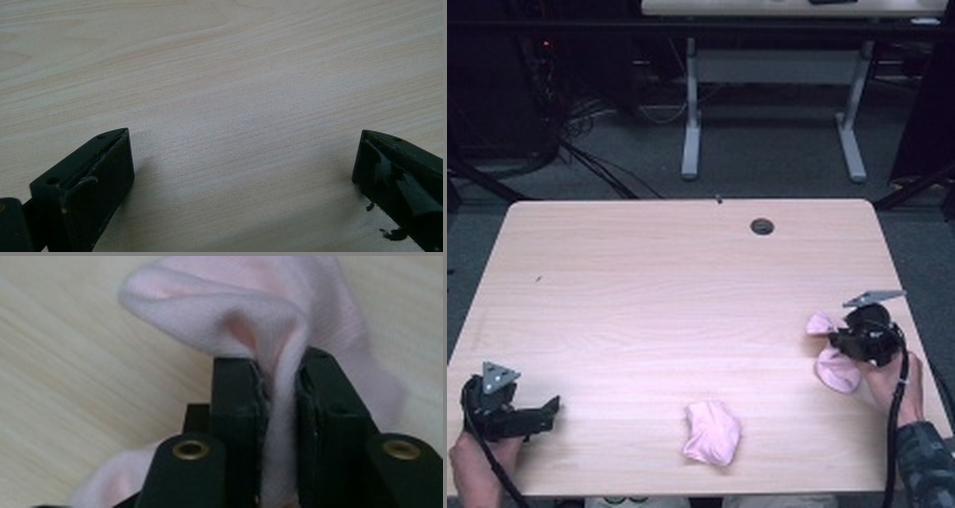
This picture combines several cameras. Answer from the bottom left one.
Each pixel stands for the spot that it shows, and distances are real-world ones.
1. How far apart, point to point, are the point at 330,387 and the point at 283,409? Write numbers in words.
one centimetre
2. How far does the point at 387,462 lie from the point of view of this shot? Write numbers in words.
seven centimetres
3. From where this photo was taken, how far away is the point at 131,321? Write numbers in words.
fifteen centimetres
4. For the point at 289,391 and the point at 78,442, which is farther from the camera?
the point at 78,442
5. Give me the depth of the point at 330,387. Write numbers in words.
eight centimetres
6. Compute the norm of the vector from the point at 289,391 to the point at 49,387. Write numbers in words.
nine centimetres
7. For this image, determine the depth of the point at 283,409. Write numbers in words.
nine centimetres
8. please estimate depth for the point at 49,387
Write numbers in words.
fourteen centimetres
